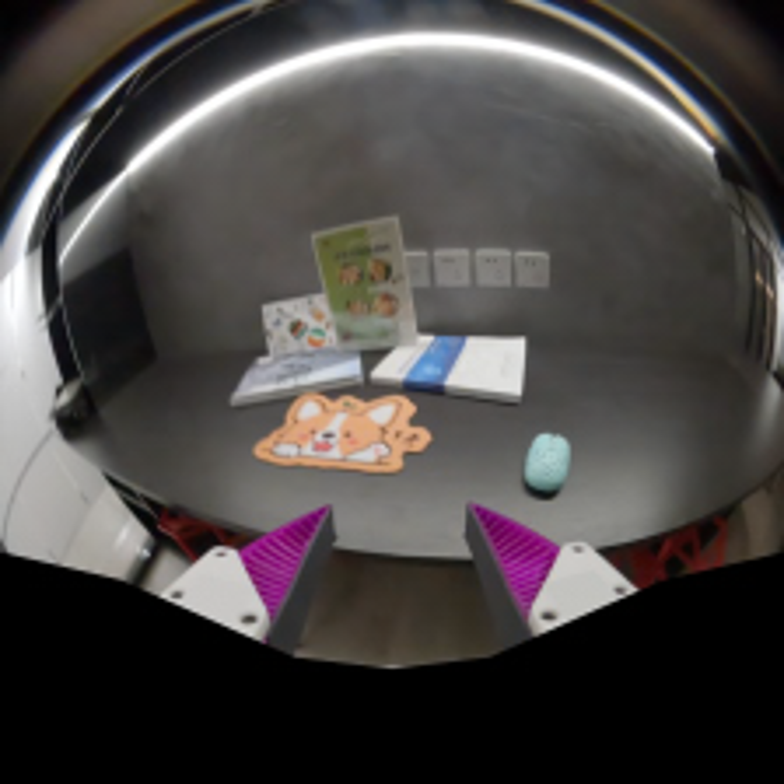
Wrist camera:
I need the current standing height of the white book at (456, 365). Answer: It stands 34 millimetres high.
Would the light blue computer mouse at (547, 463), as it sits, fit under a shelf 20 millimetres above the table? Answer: No.
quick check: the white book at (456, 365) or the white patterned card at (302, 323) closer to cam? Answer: the white book
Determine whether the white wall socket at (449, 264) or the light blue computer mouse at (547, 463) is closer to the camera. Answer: The light blue computer mouse is closest.
